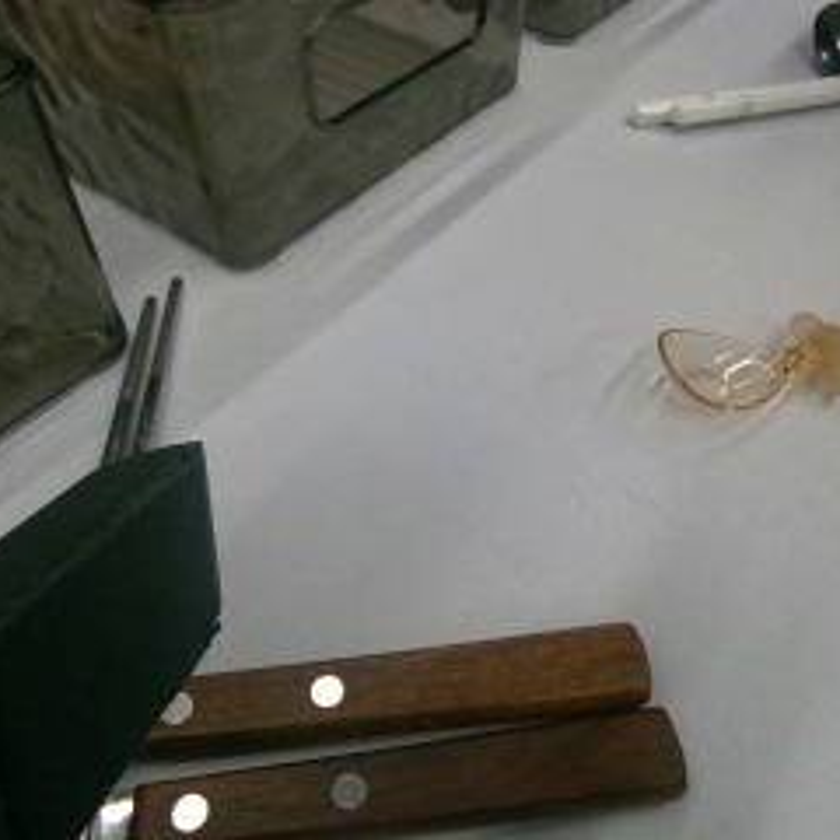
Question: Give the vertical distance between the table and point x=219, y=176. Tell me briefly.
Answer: It's 3.2 cm up.

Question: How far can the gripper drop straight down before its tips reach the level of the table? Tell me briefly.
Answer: The tips are 6.3 cm up.

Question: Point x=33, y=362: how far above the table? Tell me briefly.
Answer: Its height is 1.6 cm.

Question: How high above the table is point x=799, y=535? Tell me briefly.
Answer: Its height is 0.0 cm.

